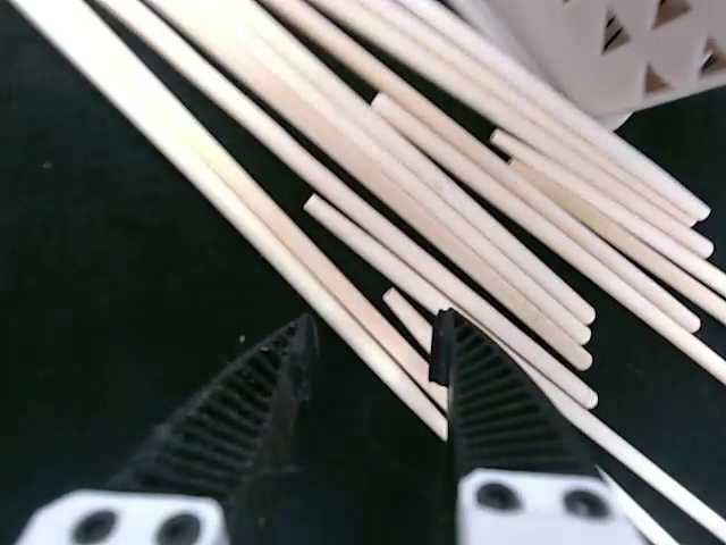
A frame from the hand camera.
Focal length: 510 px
Query: Depth estimate for pixel (85, 483), please. Measure in m. Leave out the unit.
Result: 0.125
Query: What distance separates pixel (472, 83) from the camera (m)? Leave out the unit.
Result: 0.144
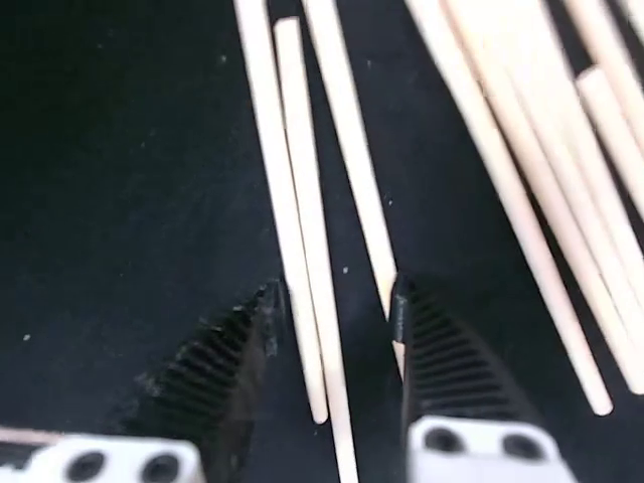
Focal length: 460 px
Query: Depth estimate for pixel (246, 364), please. Measure in m. Leave out the unit.
Result: 0.103
Query: What distance separates pixel (230, 391) from the camera (m)? Leave out the unit.
Result: 0.094
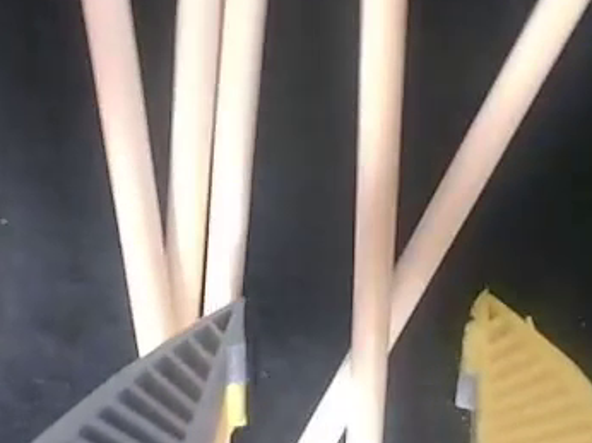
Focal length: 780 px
Query: Depth estimate for pixel (486, 62), please. Measure in m. Leave out the unit.
Result: 0.116
Query: What distance separates pixel (491, 245) from the camera (m)? Leave out the unit.
Result: 0.125
